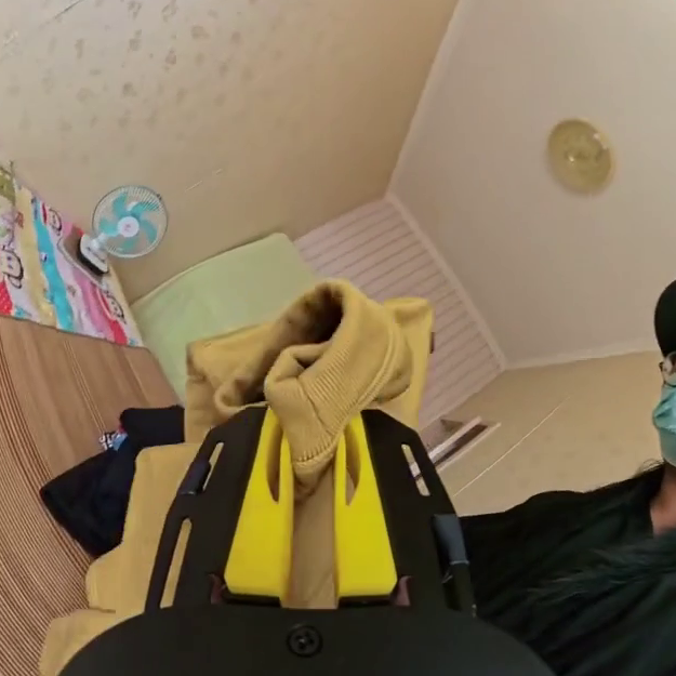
Q1. Do you see a pale green folded cover anywhere? Write 1 for yes and 0 for no.
A1. 1

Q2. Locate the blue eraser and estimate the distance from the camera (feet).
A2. No blue eraser in this image

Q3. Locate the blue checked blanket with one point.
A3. No blue checked blanket in this image

Q4. Range to the spot at (255, 212)?
A4. 6.9 feet

